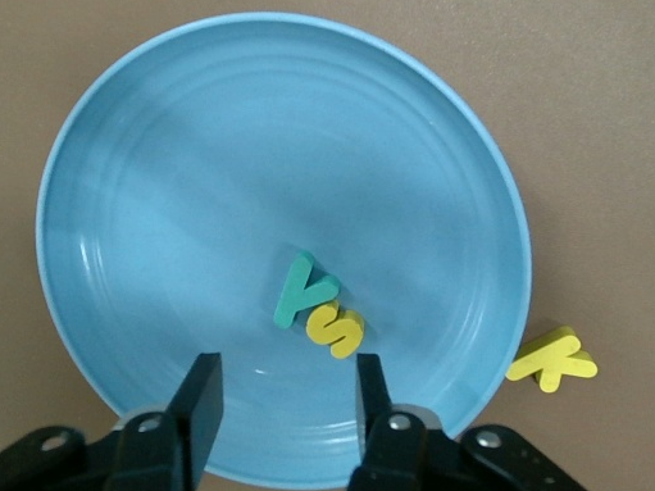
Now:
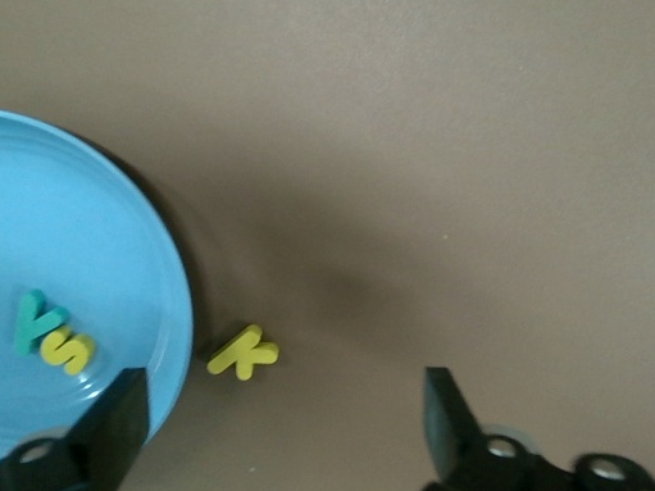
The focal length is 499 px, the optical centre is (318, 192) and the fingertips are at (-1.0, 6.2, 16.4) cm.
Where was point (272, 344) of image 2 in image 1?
[589, 354]
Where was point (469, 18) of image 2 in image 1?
out of view
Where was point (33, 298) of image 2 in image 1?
[308, 263]
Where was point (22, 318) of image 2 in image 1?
[290, 285]
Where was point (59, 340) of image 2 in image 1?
[330, 316]
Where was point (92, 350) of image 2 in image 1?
[363, 332]
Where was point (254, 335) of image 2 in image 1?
[575, 340]
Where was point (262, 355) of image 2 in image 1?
[578, 366]
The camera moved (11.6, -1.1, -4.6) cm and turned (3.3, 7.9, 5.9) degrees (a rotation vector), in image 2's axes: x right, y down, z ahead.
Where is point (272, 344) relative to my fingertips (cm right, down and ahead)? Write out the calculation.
In image 1: (589, 354)
Lens distortion: small
Without the rotation = (589, 354) rotated by (-3.3, -7.9, -5.9) degrees = (525, 351)
Disparity in x = 525 - 272 = 253 px
Pixels from centre = 525 - 318 = 207 px
Depth = (focal length × move right - pixels from centre × move ahead) / disparity = (499 × 11.6 - 207 × (-4.6)) / 253 = (5788.4 - (-952.2)) / 253 = 6740.6 / 253 = 26.6 cm
Right of the camera = (x - centre x) × depth / focal length = (272 - 318) × 26.6 / 499 = -2.5 cm
Down from the camera = (y - centre y) × depth / focal length = (344 - 192) × 26.6 / 499 = 8.1 cm
From the fingertips = (right, down, depth) - fingertips = (-2.5, 8.1, 26.6) - (-1.0, 6.2, 16.4) = (-1.5, 1.9, 10.2) cm
If I closed now, would that point be between the fingertips? no
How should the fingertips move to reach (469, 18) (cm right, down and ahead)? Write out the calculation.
In image 1: out of view, so can't triangulate
Depth by eye ≈ 23.5 cm
Right of the camera = (x - centre x) × depth / focal length = (469 - 318) × 23.5 / 499 = 7.1 cm
Down from the camera = (y - centre y) × depth / focal length = (18 - 192) × 23.5 / 499 = -8.2 cm
From the fingertips = (right, down, depth) - fingertips = (7.1, -8.2, 23.5) - (-1.0, 6.2, 16.4) = (8.1, -14.4, 7.1) cm
If I closed now, would that point be between the fingertips? no
